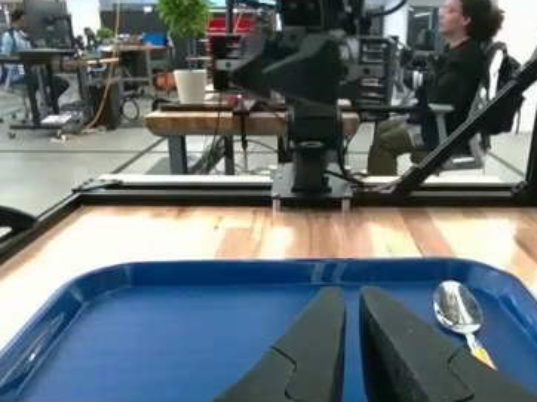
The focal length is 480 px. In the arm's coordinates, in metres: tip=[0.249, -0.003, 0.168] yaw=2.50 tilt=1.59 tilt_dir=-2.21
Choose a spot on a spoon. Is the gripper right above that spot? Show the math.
Spoon: at (459, 312)
Going straight down, the gripper lands: below the image
Error right in the image ≈ 0.121 m
Error up in the image ≈ 0.290 m
Image right, in the arm's axes = (cos(yaw), sin(yaw)) = (cos(2.50), sin(2.50)) = (-0.801, 0.598)
Image up, in the arm's axes = (-sin(yaw), cos(yaw)) = (-0.598, -0.801)
Move = error right × image right + error up × image up = 0.121 × (-0.801, 0.598) + 0.290 × (-0.598, -0.801) = (-0.270, -0.160) m
Goal = tip + move = (0.249, -0.003) + (-0.270, -0.160) = (-0.021, -0.163) m
Length of the move = √((-0.270)² + (-0.160)²) = 0.314 m
Lined up (within 0.02 m)? 0.314 ≥ 0.02, so no
